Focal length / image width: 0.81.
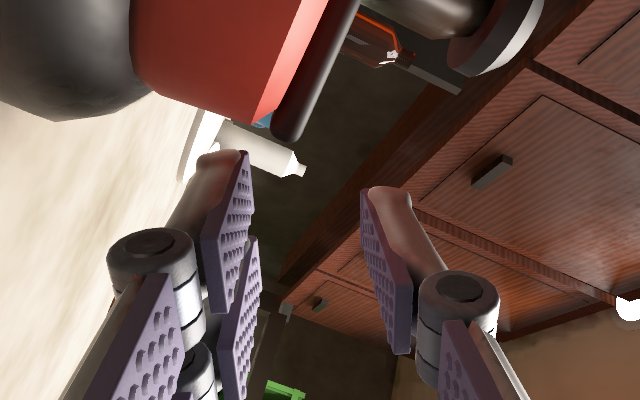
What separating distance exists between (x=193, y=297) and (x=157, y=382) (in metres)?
0.020

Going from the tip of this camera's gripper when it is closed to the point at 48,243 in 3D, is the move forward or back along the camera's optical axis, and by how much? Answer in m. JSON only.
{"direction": "forward", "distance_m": 0.085}

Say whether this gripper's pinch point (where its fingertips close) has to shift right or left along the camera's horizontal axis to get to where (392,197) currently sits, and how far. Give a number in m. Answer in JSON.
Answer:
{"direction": "right", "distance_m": 0.022}

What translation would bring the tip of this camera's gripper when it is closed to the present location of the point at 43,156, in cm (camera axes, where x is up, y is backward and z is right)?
(2.7, -3.9, -8.8)

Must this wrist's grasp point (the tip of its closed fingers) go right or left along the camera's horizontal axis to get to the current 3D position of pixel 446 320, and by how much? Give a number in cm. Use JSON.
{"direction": "right", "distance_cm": 2.5}

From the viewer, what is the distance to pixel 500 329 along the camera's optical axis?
2593mm

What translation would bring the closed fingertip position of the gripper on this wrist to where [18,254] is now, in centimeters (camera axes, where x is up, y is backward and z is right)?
(-0.6, -5.5, -10.6)

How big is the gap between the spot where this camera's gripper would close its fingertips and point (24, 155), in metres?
0.093

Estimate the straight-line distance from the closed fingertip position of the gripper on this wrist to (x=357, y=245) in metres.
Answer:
2.145

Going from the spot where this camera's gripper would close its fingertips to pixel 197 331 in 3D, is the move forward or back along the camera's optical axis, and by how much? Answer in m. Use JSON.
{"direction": "back", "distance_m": 0.036}

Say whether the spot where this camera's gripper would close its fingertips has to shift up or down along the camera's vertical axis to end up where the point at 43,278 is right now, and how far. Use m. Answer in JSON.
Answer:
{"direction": "down", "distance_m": 0.022}

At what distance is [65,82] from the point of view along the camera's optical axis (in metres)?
0.092

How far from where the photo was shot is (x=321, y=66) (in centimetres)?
11.9

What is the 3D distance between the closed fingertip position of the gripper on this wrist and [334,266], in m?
2.383

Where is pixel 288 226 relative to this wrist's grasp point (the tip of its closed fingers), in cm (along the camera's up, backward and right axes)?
(-15.1, -309.6, -19.3)

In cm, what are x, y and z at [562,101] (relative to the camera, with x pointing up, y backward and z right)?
(25.4, -134.3, 62.6)

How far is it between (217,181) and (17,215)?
0.093 m

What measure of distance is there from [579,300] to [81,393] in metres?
2.399

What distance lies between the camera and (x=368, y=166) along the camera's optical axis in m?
2.273

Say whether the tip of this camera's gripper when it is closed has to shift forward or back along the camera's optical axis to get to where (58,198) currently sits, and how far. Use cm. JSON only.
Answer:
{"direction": "forward", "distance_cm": 7.3}
